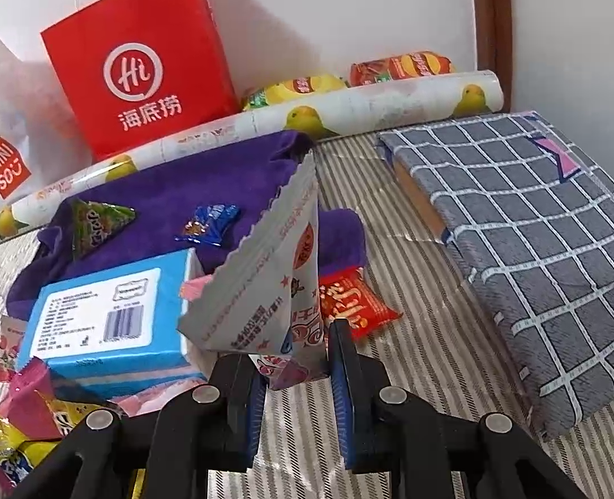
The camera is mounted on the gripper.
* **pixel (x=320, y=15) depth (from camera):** 47.9 centimetres
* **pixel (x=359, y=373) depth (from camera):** 8.9 centimetres
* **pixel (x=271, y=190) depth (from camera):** 37.4 centimetres
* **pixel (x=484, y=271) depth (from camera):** 21.0 centimetres
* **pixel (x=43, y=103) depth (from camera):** 38.8 centimetres
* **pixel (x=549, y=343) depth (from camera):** 17.1 centimetres
